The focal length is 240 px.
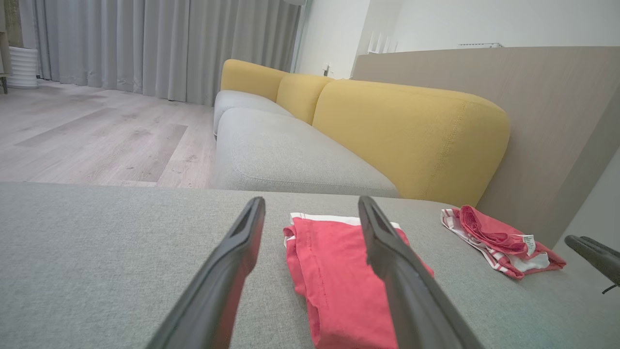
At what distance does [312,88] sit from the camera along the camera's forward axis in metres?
1.703

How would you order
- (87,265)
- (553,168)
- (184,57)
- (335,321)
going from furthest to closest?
(184,57) → (553,168) → (87,265) → (335,321)

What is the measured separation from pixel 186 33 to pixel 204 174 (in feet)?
8.450

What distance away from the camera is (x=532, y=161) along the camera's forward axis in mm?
737

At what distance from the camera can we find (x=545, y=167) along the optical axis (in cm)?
70.4

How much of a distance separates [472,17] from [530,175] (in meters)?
0.976

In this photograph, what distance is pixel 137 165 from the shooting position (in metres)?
1.206

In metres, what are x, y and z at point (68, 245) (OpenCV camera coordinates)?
(-0.234, 0.059, 0.218)

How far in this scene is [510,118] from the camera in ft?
2.649

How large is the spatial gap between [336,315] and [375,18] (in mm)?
2086

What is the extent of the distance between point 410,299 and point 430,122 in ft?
2.694

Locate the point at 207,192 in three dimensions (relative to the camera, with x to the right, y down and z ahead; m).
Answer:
(-0.174, 0.012, 0.400)

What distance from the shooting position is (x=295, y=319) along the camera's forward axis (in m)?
0.204

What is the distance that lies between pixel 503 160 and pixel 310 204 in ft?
2.610

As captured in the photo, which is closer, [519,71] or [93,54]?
[519,71]

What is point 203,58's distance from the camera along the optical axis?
3.033 meters

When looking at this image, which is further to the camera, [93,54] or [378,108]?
[93,54]

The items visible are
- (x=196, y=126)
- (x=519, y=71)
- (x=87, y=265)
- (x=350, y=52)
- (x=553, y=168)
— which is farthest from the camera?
(x=196, y=126)

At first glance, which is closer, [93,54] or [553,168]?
[553,168]

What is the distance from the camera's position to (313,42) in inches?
104.47

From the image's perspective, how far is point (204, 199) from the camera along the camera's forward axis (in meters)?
0.362

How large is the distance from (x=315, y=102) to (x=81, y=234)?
1.601 m

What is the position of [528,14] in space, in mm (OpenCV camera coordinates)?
(936, -730, 946)
